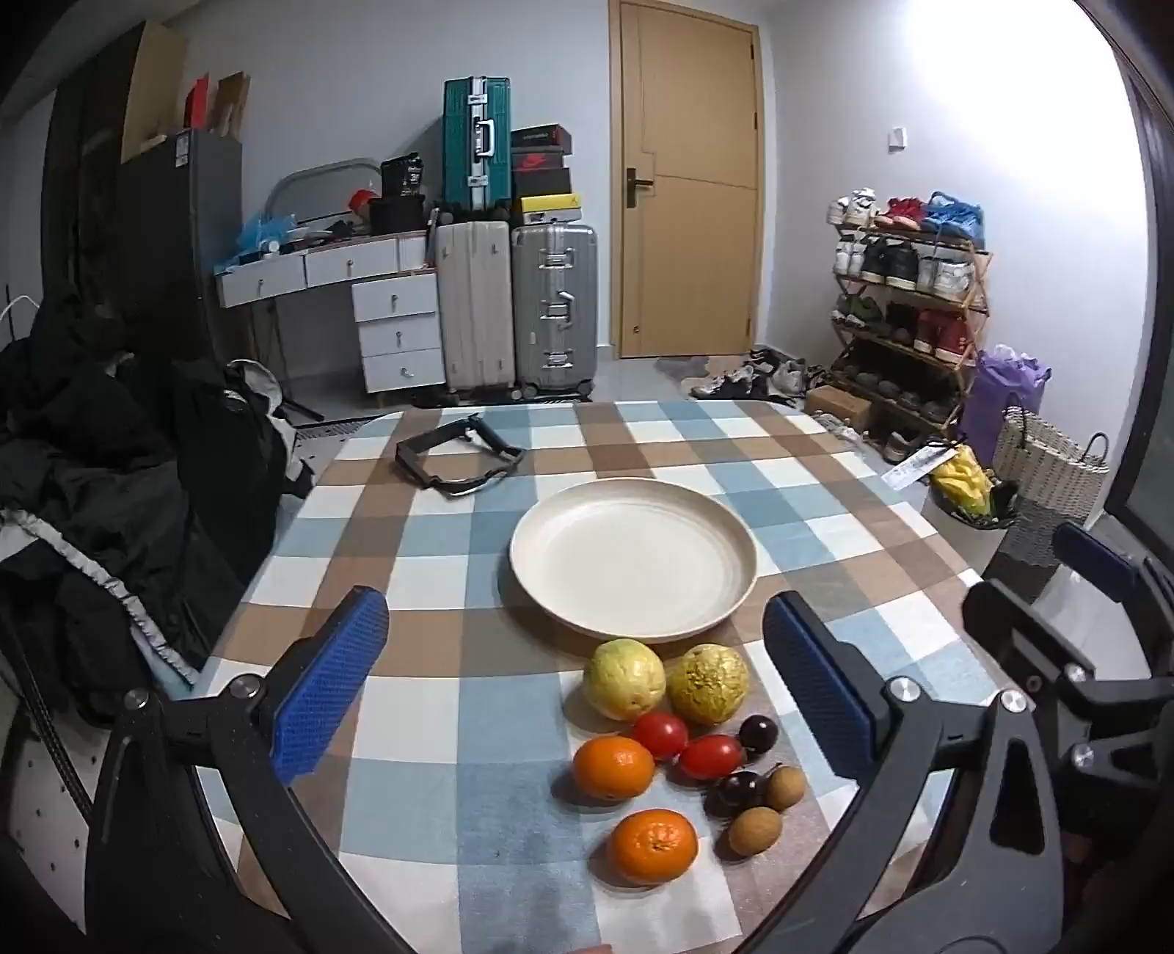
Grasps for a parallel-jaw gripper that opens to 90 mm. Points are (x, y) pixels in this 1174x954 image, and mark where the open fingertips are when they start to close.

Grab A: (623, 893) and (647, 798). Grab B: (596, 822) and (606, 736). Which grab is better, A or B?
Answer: B

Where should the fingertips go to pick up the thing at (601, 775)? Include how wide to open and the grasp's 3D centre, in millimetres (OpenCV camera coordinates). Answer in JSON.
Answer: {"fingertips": [[531, 777], [688, 776]], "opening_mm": 83, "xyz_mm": [18, 169, 194]}

